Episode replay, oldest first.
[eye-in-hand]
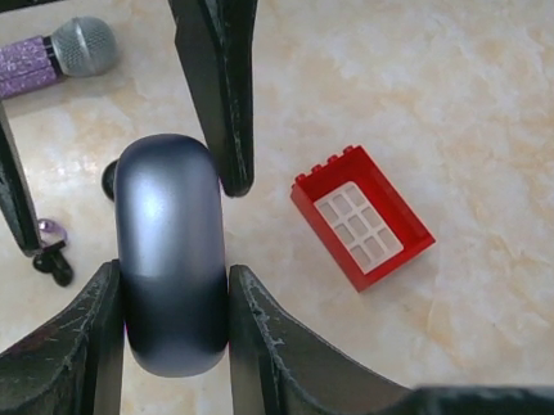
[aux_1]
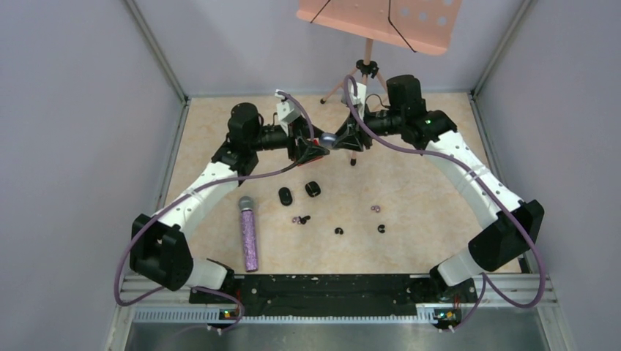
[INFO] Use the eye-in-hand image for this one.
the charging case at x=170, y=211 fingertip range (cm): 2.3
